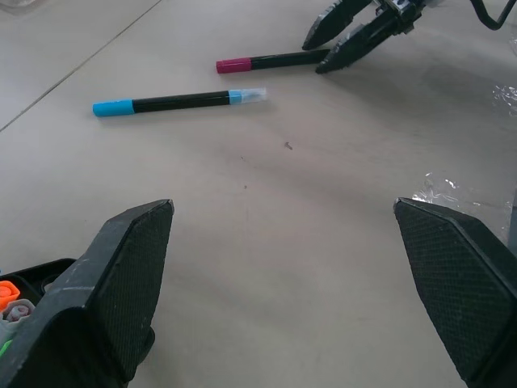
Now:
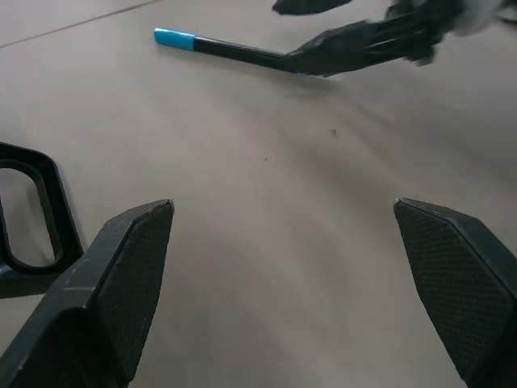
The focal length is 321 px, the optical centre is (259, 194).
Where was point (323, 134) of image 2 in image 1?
[276, 151]
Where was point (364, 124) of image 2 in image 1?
[303, 130]
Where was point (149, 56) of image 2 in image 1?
[96, 132]
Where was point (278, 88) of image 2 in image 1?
[223, 123]
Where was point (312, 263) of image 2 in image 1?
[313, 260]
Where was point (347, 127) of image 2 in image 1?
[291, 138]
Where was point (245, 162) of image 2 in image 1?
[228, 200]
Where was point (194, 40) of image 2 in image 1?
[133, 103]
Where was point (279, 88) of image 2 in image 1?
[224, 123]
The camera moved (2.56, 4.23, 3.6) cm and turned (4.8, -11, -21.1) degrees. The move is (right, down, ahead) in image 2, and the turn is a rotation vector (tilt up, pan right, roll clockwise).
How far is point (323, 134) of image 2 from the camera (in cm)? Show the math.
Same point in image 1: (276, 151)
Lens distortion: small
Corrected for the turn = (276, 151) rotated by (-4.8, 11, 21.1) degrees = (347, 197)
Disparity in y = 197 - 134 = 63 px
Pixels from centre = 197 - 194 = 3 px
Depth = (focal length * move down - pixels from centre * move ahead) / disparity = (321 * 4.23 - 3 * 3.6) / 63 = (1357.83 - 10.8) / 63 = 1347.03 / 63 = 21.4 cm
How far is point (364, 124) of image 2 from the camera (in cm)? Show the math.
Same point in image 1: (303, 130)
Lens distortion: small
Corrected for the turn = (303, 130) rotated by (-4.8, 11, 21.1) degrees = (382, 187)
Disparity in y = 187 - 124 = 63 px
Pixels from centre = 187 - 194 = -7 px
Depth = (focal length * move down - pixels from centre * move ahead) / disparity = (321 * 4.23 - (-7) * 3.6) / 63 = (1357.83 - (-25.2)) / 63 = 1383.03 / 63 = 22.0 cm
